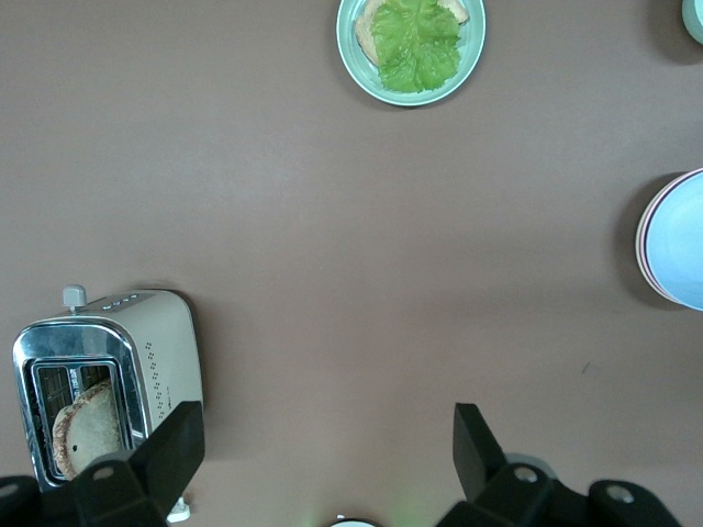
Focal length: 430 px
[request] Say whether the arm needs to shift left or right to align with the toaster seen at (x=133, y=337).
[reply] left
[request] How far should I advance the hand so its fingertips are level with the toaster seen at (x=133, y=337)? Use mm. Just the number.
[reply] 339
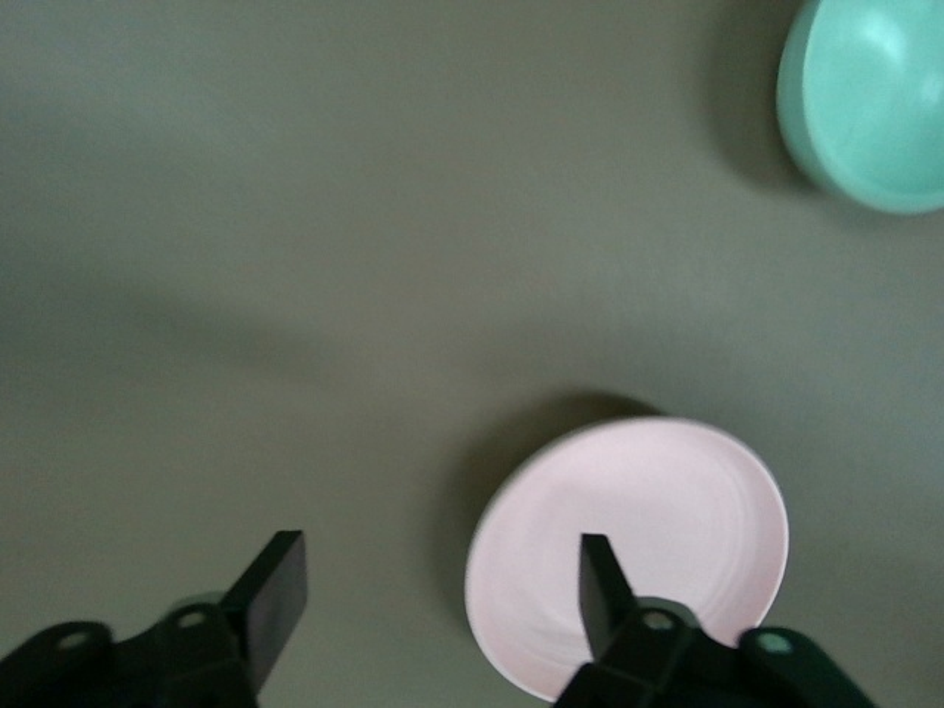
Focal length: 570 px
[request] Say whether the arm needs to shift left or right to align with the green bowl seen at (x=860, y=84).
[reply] right
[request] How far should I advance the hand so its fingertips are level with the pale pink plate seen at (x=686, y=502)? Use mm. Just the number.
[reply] 183
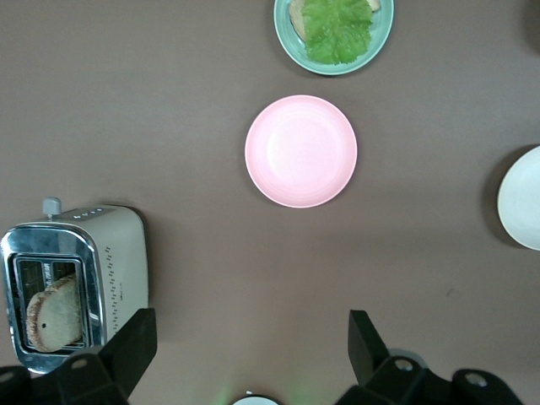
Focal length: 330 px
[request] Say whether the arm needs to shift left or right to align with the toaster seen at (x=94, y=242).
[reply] left
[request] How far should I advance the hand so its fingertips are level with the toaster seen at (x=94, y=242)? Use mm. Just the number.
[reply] 325
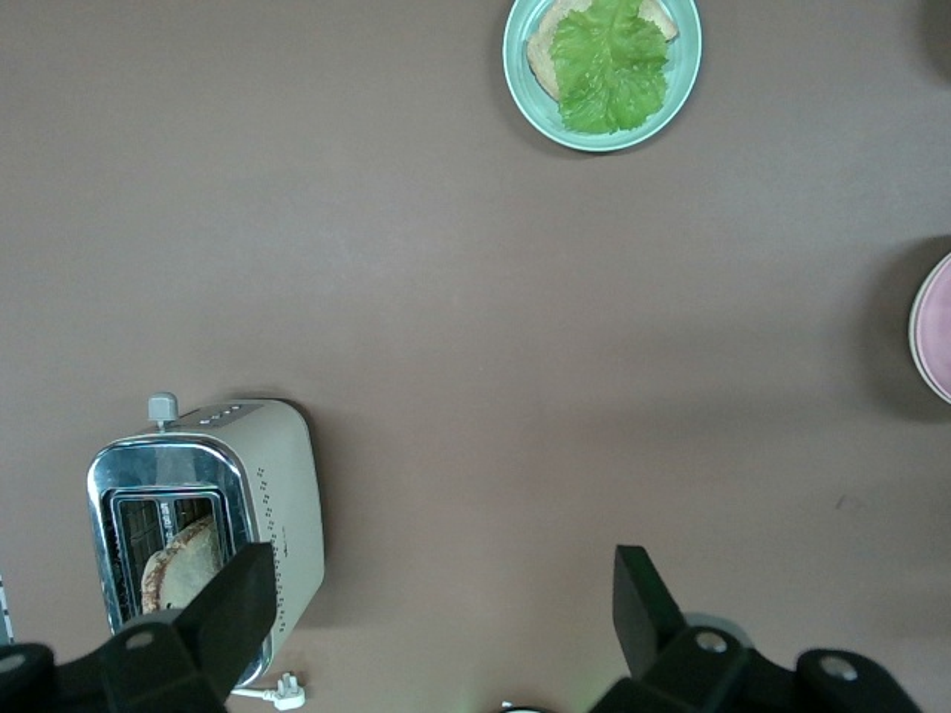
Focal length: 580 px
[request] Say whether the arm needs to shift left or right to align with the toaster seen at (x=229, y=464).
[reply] left
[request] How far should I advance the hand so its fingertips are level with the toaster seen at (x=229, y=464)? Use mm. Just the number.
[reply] 340
